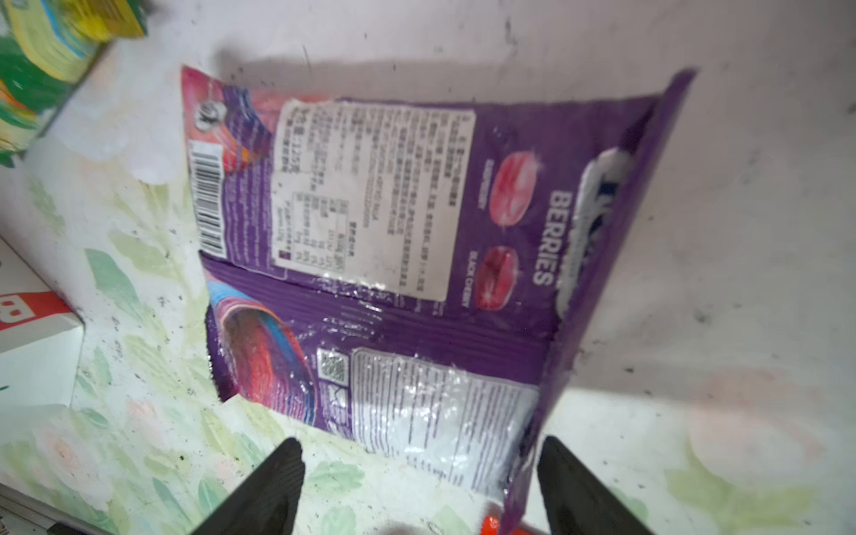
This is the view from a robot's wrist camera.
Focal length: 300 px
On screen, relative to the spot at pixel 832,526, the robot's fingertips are higher.
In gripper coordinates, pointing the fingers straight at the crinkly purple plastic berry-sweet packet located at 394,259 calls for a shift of 0.2 in to the left and 2.2 in up.
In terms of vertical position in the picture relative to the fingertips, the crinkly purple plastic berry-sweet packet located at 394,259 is further up.
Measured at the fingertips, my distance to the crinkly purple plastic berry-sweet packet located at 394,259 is 2.3 in.
